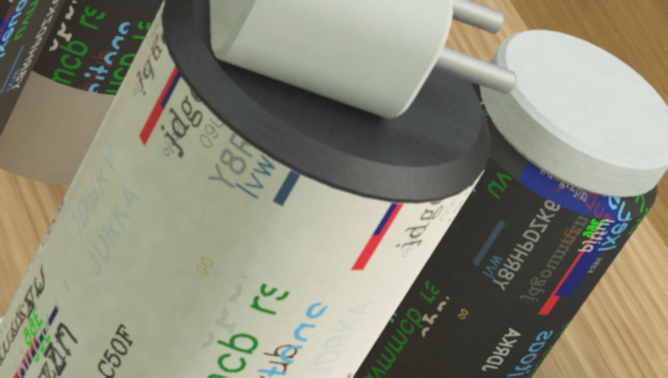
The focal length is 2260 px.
Along the camera's viewing axis, the jar at <532, 215> is 0.669 metres out.
Relative to the camera, the point at <68, 73> sits at a depth of 0.717 metres.
In camera coordinates, the point at <166, 227> has a depth of 0.400 metres.
In this image, the depth of the point at <385, 67> is roughly 0.387 metres.
The point at <102, 246> sits 0.412 metres from the camera.
